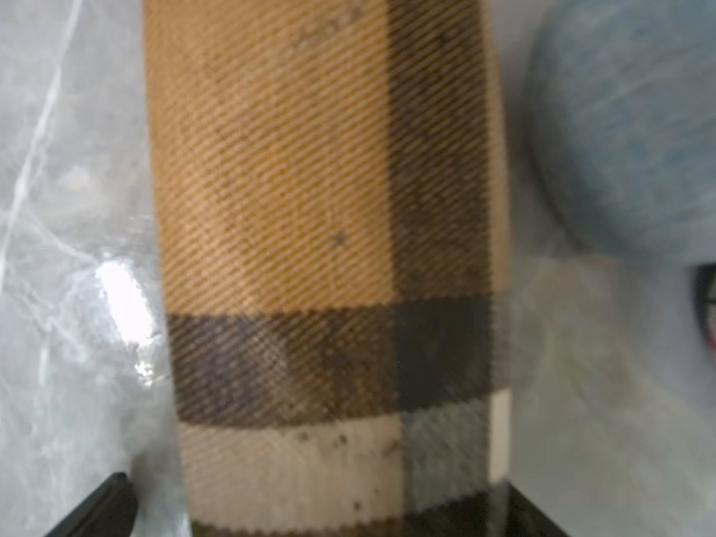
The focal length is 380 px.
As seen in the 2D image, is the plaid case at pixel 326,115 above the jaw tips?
yes
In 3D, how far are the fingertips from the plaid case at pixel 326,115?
8.3 centimetres
